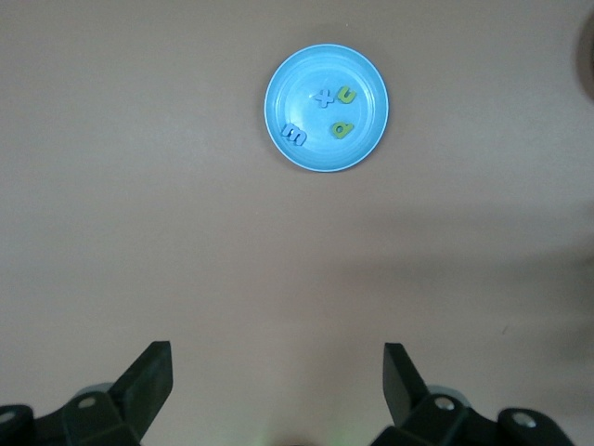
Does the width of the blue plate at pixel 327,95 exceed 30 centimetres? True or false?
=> False.
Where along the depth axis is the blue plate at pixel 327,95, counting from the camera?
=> 59.2 centimetres.
